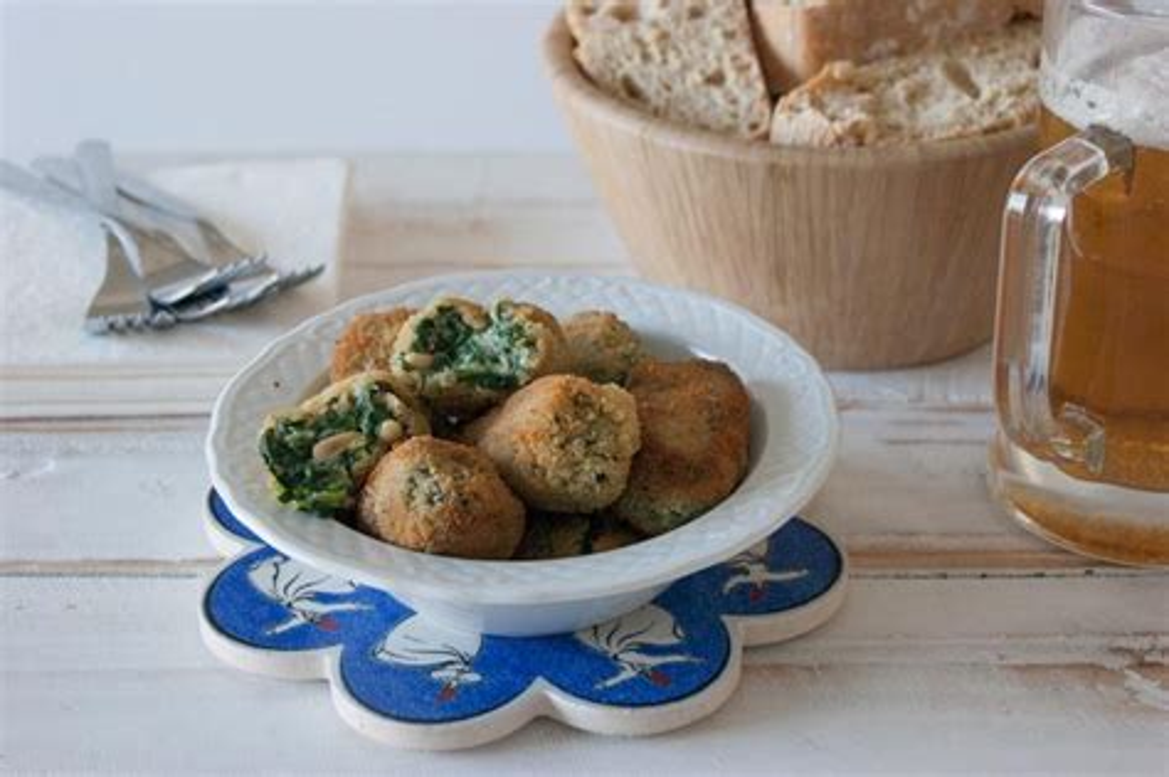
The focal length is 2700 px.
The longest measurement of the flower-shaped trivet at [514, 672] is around 0.214 meters.
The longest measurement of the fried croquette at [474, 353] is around 0.060 meters.
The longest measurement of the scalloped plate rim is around 0.201 meters.
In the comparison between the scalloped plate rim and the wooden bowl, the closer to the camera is the scalloped plate rim.
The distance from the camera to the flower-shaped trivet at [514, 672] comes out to 0.908 meters.
